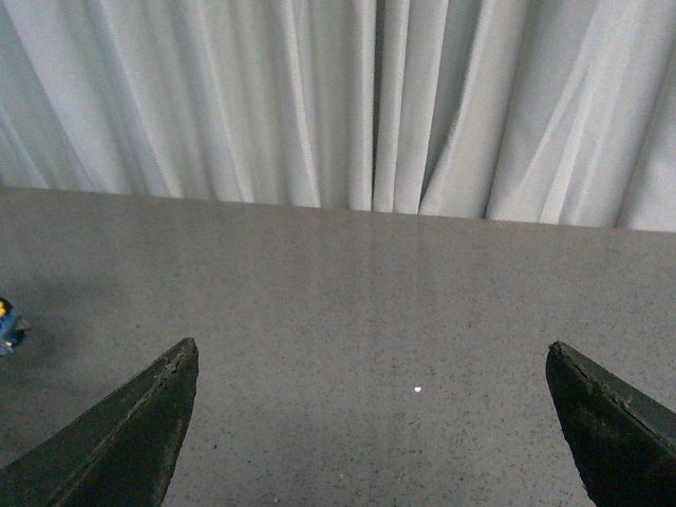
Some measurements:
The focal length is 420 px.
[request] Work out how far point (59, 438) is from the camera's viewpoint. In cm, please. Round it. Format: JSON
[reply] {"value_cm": 7}
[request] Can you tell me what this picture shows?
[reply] It shows a mostly empty, speckled grey surface in front of a pale pleated curtain, with two dark gripper fingers reaching in from the bottom and a small blue object partly visible at the left edge.
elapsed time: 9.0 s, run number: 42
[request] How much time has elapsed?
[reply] 9.0 s
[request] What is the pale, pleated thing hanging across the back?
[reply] It looks like a light grey or white curtain.
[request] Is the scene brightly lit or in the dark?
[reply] It is lit well enough to see everything clearly, with soft, even light.
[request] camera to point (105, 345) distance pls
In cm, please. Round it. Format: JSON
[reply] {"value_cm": 44}
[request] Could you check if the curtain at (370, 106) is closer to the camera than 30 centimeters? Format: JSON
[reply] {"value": false}
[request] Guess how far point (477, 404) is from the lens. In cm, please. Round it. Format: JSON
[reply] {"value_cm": 37}
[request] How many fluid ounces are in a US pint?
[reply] There are 16 US fluid ounces in a US pint.
